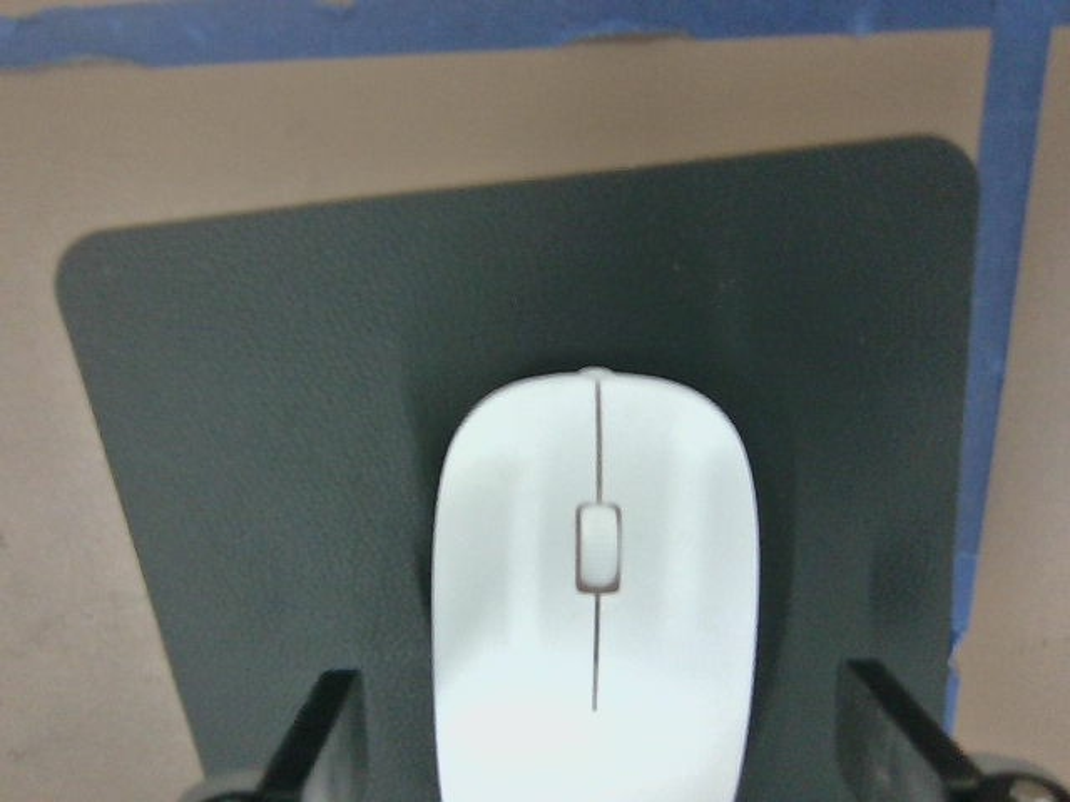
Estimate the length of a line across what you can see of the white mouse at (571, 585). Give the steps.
True size ≈ 6.1 cm
Endpoints: (433, 585), (758, 585)
Apparent size = 758 - 433 = 325 px
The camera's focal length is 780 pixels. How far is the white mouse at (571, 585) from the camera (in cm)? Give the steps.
Depth = focal length · true size / apparent size = 780 · 6.1 / 325 = 14.6 cm
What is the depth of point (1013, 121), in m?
0.133
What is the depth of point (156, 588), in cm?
16.0
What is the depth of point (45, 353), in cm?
14.5
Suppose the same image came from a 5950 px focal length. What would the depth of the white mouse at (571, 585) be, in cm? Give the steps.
Depth = focal length · true size / apparent size = 5950 · 6.1 / 325 = 111.7 cm
